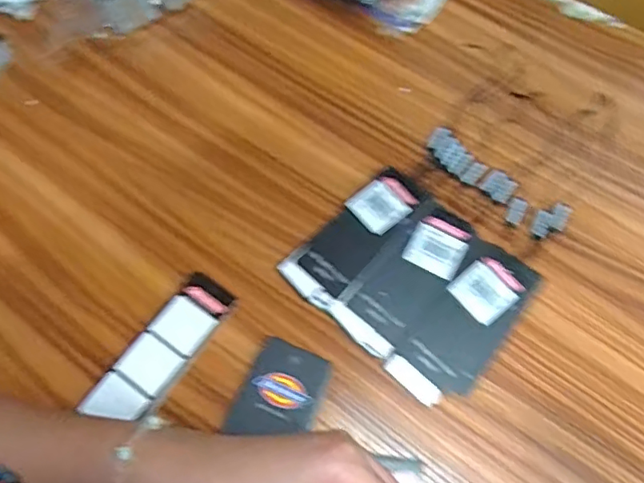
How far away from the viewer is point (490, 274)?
1.316 feet

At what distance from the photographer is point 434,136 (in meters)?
0.462

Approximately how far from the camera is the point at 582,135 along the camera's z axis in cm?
45.9

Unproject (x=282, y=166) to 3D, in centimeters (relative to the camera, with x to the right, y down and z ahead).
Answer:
(-3.3, -6.3, 47.0)

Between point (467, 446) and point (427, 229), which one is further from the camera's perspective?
point (427, 229)

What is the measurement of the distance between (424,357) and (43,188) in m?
0.342

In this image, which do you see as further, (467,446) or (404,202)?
(404,202)

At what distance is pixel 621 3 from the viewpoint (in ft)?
1.739

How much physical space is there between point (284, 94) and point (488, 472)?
344 millimetres

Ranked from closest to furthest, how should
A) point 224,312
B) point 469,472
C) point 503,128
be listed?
1. point 469,472
2. point 224,312
3. point 503,128

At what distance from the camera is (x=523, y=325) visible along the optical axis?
39.0cm

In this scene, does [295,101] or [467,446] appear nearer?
[467,446]

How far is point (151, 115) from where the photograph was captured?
494mm

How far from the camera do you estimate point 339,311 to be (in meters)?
0.402

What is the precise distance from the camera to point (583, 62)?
1.600ft

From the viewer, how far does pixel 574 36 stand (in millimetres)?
504

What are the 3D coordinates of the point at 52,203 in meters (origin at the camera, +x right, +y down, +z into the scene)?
(-0.222, -0.031, 0.470)

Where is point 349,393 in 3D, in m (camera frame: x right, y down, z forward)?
(0.019, 0.104, 0.378)

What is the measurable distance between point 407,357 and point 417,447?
0.059m

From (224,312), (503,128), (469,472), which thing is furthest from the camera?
(503,128)

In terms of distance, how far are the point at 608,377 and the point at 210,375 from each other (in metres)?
0.281

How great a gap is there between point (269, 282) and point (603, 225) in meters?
0.267

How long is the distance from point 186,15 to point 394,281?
33.3 centimetres
